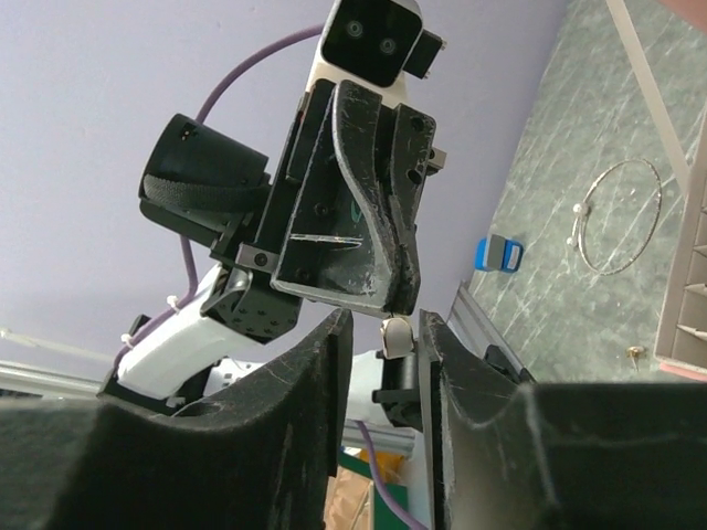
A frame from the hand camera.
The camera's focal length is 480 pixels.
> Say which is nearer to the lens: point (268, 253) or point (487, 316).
Point (268, 253)
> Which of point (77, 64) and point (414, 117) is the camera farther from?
Point (77, 64)
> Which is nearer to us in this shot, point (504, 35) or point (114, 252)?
Point (504, 35)
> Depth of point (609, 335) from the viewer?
15.2 in
